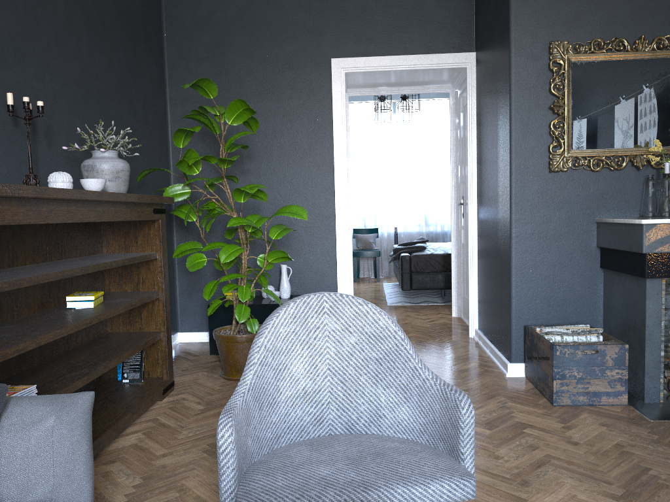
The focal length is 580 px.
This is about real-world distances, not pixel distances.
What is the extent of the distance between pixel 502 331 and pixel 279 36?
2.87 m

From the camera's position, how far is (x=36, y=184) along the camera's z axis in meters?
2.58

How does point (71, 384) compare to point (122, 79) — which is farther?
point (122, 79)

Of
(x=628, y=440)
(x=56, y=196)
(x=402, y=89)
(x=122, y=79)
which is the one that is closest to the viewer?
(x=56, y=196)

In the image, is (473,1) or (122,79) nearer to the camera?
(122,79)

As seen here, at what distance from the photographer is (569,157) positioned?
11.4 ft

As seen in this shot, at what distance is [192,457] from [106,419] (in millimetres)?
547

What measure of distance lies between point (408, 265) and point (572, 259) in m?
2.99

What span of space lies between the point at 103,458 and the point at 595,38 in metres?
3.46

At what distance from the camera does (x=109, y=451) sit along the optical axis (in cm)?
262

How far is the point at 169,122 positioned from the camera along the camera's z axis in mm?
4769

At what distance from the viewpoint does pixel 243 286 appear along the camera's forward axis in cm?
367

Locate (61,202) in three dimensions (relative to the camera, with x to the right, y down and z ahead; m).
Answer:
(-1.08, -0.23, 2.28)

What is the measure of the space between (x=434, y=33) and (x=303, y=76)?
3.56 feet

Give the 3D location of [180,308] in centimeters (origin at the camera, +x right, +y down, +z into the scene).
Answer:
(-130, 40, 489)

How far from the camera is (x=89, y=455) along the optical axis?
57.9 inches

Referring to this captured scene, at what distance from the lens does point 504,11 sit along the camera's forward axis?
3605 mm

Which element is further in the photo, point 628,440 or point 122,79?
point 122,79

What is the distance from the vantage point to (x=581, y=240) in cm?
355

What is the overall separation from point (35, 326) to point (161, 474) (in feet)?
2.64

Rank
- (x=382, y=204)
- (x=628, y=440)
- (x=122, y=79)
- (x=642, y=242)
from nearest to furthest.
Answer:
(x=628, y=440), (x=642, y=242), (x=122, y=79), (x=382, y=204)

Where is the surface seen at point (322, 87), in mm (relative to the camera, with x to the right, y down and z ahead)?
(-103, -1396, 4678)

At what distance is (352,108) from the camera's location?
9.16 meters
